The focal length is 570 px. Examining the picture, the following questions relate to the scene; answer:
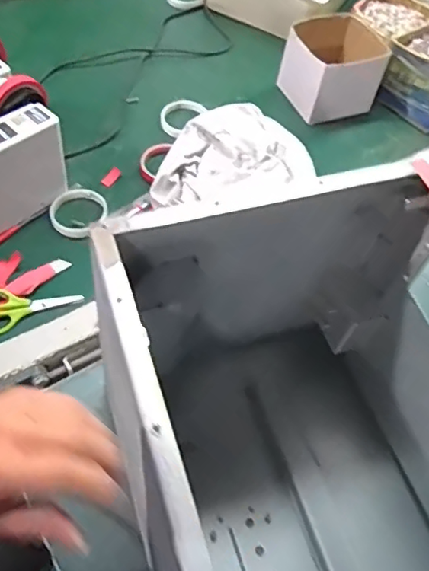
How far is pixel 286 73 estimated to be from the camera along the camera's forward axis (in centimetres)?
101.0

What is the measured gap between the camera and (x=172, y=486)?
34.3cm

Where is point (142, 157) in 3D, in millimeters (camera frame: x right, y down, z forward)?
(-117, -206, 901)

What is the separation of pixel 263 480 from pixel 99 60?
0.800m

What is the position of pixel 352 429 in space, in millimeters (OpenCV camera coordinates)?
(159, 166, 698)

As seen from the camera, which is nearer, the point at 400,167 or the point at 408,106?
the point at 400,167

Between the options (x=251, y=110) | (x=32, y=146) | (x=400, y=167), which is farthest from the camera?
(x=251, y=110)

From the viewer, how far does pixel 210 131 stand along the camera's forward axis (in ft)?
2.923

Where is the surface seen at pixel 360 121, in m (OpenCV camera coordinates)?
(0.256, -0.293, 1.022)

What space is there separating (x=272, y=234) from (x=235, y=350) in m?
0.216

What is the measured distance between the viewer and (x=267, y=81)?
1074 mm

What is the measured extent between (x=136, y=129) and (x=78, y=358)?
1.426 feet

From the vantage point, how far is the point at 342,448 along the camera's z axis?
686mm

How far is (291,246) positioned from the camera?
0.566 meters

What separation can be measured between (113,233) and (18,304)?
1.134ft

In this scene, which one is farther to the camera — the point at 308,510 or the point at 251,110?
the point at 251,110

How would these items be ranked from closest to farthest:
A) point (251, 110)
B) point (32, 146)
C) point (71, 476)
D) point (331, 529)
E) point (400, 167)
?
1. point (71, 476)
2. point (400, 167)
3. point (331, 529)
4. point (32, 146)
5. point (251, 110)

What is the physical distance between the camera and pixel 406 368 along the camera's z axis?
2.054 ft

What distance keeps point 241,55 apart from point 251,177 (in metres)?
0.403

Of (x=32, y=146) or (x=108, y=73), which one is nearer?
(x=32, y=146)

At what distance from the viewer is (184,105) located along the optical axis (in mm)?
983

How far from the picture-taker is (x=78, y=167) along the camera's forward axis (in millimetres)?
879

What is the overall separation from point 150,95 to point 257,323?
21.27 inches
